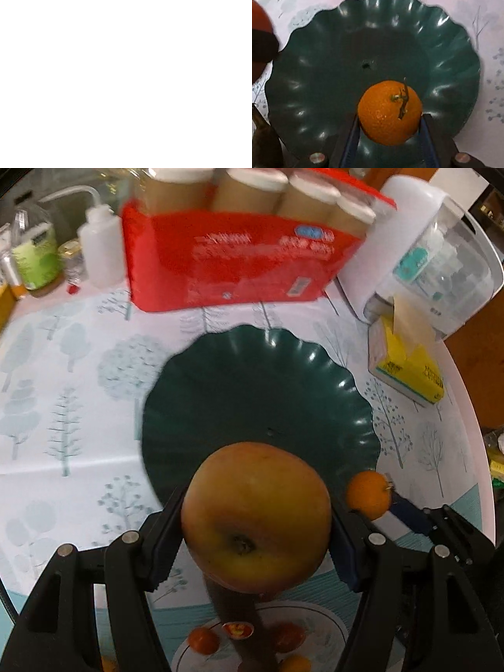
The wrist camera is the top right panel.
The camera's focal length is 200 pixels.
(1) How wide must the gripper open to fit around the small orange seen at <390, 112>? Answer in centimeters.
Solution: 3.8 cm
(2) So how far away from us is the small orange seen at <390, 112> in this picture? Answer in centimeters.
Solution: 10.6 cm
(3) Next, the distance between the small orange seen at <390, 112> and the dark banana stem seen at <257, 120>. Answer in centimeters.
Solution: 13.7 cm
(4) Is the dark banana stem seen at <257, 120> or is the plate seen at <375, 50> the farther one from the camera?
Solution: the plate
